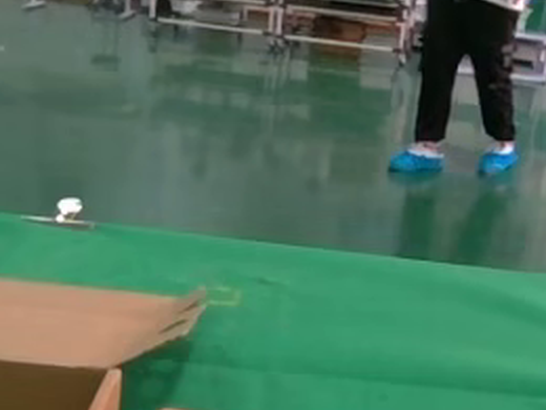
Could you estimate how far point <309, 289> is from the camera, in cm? 78.3 centimetres.
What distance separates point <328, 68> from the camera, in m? 6.210 metres.
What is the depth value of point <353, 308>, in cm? 74.6 centimetres.
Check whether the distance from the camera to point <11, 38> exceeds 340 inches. No.
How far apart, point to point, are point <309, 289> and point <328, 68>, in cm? 555.0 centimetres.
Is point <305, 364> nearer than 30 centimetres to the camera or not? No.
